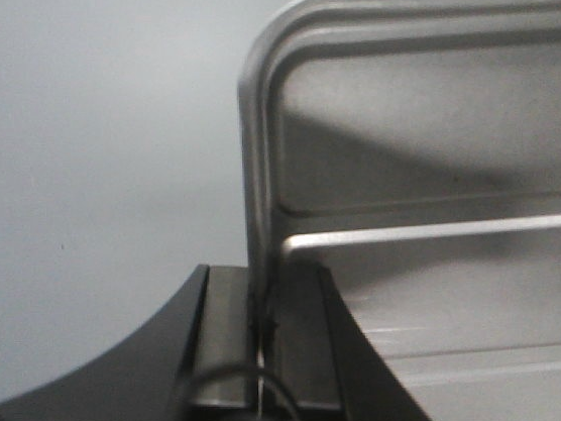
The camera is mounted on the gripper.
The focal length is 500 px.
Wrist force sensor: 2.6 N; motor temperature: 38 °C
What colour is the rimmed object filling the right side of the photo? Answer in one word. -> Grey
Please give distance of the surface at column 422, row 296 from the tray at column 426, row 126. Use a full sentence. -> The actual distance between the surface at column 422, row 296 and the tray at column 426, row 126 is close to 4.8 centimetres.
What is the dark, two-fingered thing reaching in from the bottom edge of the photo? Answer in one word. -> Gripper
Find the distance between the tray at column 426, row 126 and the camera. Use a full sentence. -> In this image, the depth of the tray at column 426, row 126 is roughly 12.5 centimetres.
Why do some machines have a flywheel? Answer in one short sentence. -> A flywheel stores rotational energy and helps keep the machine's speed steady.
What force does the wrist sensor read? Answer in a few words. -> 2.6 N
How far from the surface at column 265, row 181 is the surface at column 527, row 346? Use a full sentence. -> The surface at column 527, row 346 and the surface at column 265, row 181 sit about 10.4 centimetres from each other.
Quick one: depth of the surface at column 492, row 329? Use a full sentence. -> Looking through the camera, the surface at column 492, row 329 is about 15.2 centimetres away.
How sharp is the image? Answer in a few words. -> Soft and slightly blurry
